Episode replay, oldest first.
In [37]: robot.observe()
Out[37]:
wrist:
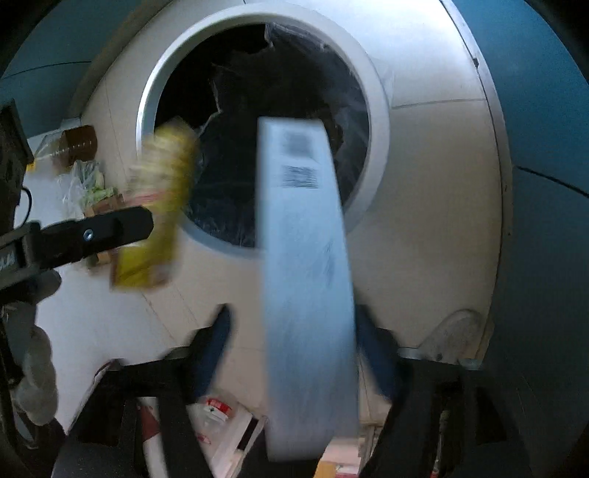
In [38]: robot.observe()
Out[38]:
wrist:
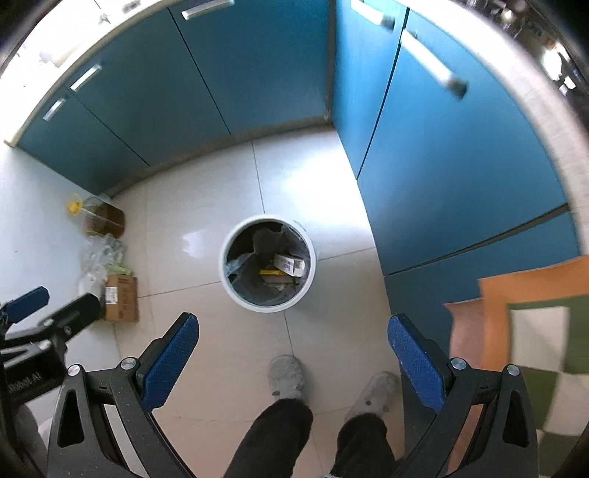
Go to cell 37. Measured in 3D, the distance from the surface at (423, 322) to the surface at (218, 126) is 53.9 cm.
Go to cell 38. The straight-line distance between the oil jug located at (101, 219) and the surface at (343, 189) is 105.3 cm.
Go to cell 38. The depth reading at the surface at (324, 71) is 58.5 cm.
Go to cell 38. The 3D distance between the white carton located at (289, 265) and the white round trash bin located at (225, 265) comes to 17.5 cm.
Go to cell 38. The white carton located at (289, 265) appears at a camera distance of 62.9 cm.
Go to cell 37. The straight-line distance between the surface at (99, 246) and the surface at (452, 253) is 48.5 cm.
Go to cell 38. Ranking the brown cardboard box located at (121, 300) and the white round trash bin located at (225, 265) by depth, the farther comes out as the brown cardboard box.
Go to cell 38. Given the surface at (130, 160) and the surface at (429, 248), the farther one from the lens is the surface at (130, 160).
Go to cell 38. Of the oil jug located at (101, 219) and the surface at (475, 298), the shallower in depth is the surface at (475, 298).
